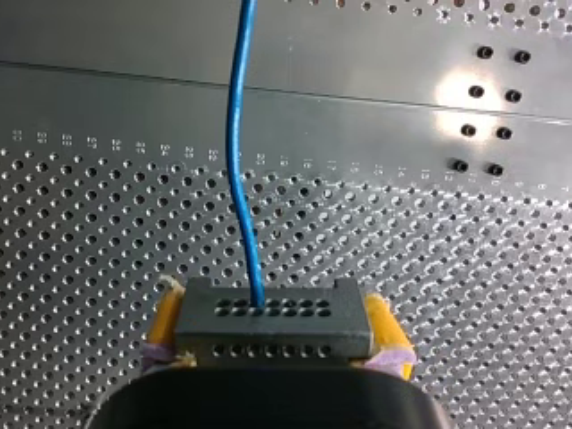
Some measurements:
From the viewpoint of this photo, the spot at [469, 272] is 49 centimeters away.
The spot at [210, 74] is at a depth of 43 centimeters.
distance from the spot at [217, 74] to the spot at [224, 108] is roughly 3 centimeters
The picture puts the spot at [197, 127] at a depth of 44 centimeters.
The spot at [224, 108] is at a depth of 44 centimeters.
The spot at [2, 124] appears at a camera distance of 44 centimeters.
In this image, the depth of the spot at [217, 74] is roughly 43 centimeters.
